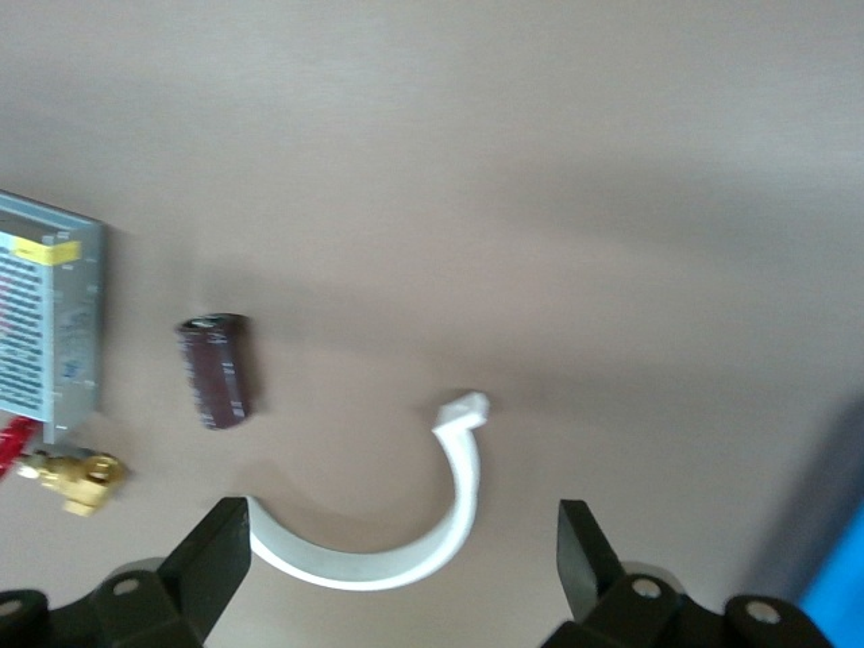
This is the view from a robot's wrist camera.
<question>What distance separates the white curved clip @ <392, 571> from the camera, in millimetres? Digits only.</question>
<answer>334</answer>
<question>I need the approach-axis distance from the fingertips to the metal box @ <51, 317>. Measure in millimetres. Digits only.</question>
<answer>116</answer>
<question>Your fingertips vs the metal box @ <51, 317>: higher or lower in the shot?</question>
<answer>lower</answer>
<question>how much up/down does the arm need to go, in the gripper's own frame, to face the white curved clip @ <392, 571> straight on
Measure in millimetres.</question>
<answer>108 down</answer>
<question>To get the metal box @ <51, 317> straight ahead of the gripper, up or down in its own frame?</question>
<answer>up</answer>
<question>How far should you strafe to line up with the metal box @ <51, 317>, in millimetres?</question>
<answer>194 to the left</answer>
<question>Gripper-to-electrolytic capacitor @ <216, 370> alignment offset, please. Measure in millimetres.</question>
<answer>112 to the left; 28 up</answer>
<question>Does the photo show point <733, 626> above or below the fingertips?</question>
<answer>below</answer>
